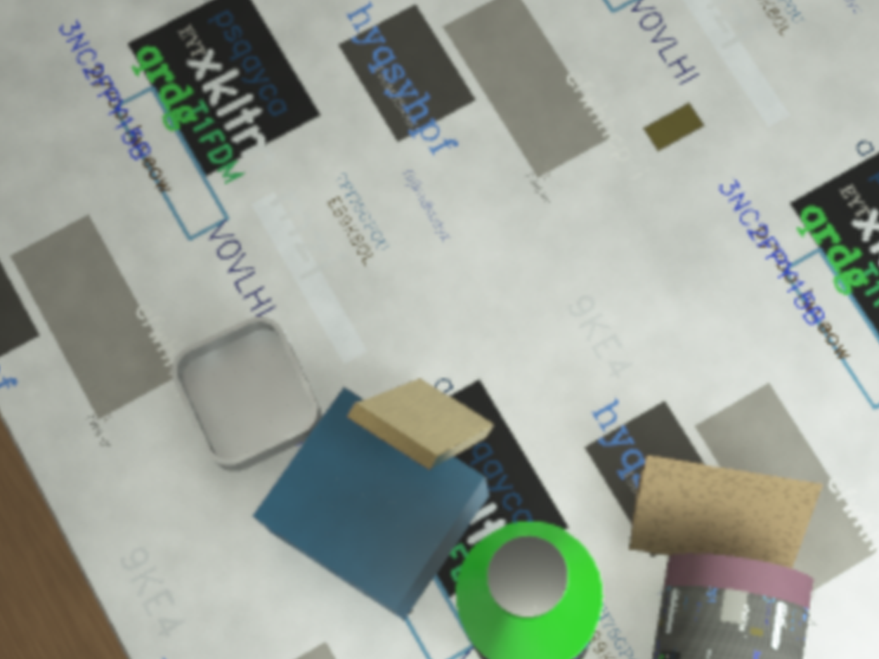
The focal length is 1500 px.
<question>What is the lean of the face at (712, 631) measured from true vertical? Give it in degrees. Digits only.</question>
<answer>70</answer>
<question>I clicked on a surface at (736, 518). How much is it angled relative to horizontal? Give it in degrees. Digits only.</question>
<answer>65</answer>
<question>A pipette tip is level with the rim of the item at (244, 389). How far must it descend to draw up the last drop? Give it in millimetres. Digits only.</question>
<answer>14</answer>
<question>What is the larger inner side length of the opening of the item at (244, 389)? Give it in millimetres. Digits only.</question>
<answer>61</answer>
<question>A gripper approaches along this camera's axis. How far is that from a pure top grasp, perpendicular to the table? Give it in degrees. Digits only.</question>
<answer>17</answer>
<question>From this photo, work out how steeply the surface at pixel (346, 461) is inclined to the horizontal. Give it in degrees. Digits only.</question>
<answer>0</answer>
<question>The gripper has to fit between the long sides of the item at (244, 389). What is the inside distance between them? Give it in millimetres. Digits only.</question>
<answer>54</answer>
